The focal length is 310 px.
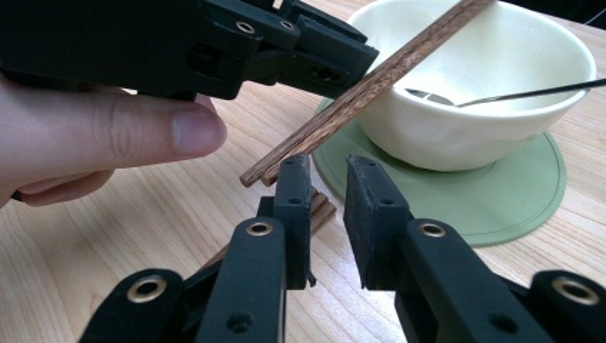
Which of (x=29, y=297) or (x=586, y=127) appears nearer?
(x=29, y=297)

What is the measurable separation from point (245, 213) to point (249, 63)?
0.112m

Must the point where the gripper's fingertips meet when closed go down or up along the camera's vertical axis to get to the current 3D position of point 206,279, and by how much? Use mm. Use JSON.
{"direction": "down", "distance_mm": 18}

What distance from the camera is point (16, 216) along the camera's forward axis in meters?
0.180

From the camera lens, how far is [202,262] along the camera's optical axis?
15.8cm

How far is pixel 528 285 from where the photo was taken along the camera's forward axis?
0.147m

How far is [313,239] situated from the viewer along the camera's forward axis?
0.164 meters

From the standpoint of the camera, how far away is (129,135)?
0.257 feet

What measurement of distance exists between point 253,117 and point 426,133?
12.9cm

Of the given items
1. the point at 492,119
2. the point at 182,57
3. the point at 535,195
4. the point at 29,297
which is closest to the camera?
the point at 182,57

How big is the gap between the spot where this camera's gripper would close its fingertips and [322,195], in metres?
0.062

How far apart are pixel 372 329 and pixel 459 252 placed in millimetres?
88

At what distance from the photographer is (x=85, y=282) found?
153 millimetres

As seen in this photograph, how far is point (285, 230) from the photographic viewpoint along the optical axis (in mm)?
77

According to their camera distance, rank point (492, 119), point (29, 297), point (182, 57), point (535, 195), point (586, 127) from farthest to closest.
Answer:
point (586, 127) → point (535, 195) → point (29, 297) → point (492, 119) → point (182, 57)

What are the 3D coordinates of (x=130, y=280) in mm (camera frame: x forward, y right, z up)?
(65, -36, -23)

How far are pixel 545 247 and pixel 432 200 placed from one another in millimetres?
59

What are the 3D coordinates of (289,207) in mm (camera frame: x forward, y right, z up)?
(82, -3, -9)

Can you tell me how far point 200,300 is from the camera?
7.2 centimetres

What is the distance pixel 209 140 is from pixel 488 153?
12.9cm

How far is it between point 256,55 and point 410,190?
5.12 inches

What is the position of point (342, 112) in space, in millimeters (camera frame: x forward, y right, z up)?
(116, 15, 22)

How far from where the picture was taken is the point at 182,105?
0.278 ft

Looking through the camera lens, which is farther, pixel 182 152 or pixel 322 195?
pixel 322 195

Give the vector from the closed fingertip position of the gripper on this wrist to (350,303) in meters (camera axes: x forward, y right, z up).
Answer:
(0.032, 0.014, -0.053)

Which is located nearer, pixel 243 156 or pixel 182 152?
pixel 182 152

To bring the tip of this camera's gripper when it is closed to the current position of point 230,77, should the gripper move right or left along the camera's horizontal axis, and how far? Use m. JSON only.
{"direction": "left", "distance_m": 0.027}
